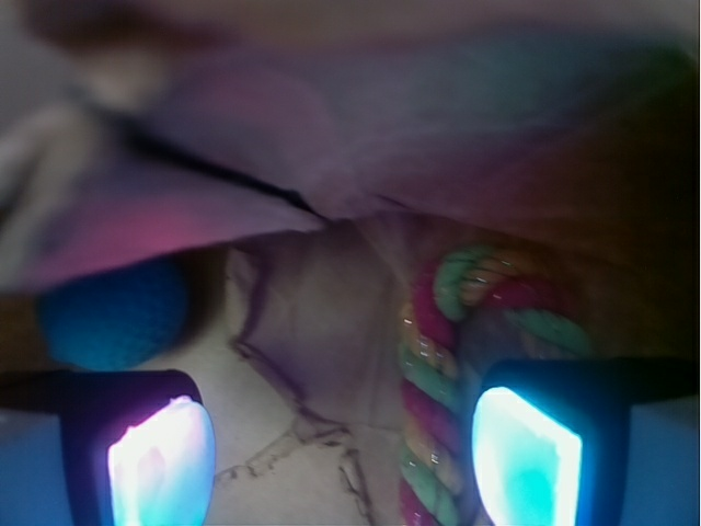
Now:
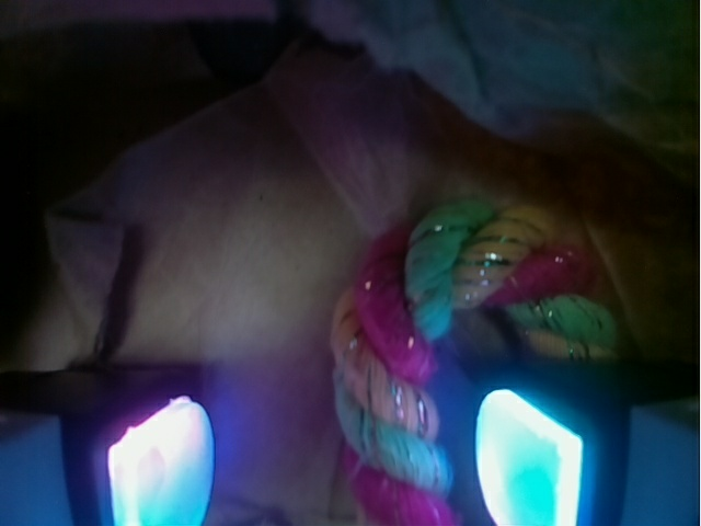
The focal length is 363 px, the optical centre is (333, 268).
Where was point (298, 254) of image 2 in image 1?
[345, 273]
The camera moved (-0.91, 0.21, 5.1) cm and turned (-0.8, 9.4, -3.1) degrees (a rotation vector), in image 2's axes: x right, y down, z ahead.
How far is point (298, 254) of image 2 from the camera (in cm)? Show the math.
In image 1: (345, 273)
Lens distortion: small
Corrected for the turn = (345, 273) rotated by (0.8, -9.4, 3.1) degrees = (285, 267)
Disparity in x = 285 - 298 = -13 px
Pixels from centre = 285 - 333 = -48 px
Depth = (focal length * move right - pixels from centre * move ahead) / disparity = (363 * (-0.91) - (-48) * 5.1) / (-13) = (-330.33 - (-244.8)) / (-13) = -85.53 / (-13) = 6.6 cm
